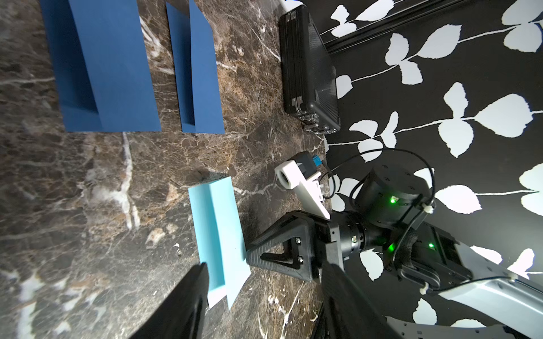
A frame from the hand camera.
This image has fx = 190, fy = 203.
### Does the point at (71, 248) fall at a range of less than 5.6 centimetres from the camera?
No.

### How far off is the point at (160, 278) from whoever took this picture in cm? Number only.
15.8

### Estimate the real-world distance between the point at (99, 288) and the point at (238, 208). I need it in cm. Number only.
14.7

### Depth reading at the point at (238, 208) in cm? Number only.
24.9

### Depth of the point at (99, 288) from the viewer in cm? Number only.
12.4

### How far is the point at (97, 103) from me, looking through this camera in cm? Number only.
11.9

